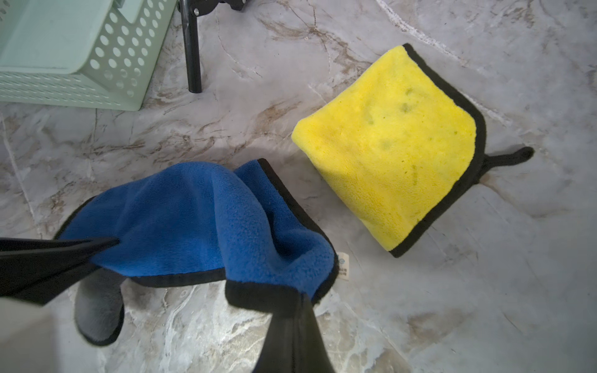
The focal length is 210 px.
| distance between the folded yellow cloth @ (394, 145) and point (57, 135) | 0.456 m |
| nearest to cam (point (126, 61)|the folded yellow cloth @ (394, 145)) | the folded yellow cloth @ (394, 145) |
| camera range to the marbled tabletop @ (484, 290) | 0.185 m |
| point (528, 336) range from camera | 0.173 m |
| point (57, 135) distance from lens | 0.303 m |
